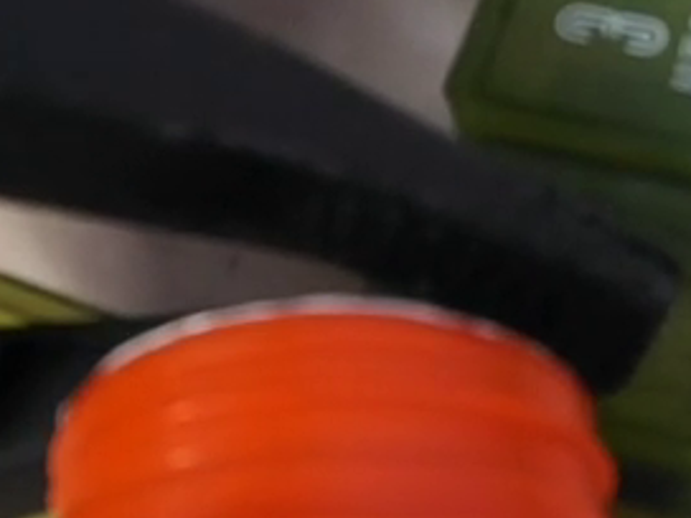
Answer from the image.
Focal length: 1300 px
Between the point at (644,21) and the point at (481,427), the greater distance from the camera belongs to the point at (644,21).
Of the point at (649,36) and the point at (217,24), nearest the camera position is the point at (217,24).
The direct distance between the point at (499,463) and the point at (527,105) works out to 6.3 cm.
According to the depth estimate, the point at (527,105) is 13.3 cm from the camera.
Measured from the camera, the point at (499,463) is 7.8 cm away.
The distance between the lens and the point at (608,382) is 10.9 cm.
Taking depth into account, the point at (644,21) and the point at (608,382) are 4.5 cm apart.
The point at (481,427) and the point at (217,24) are 3.3 cm apart.
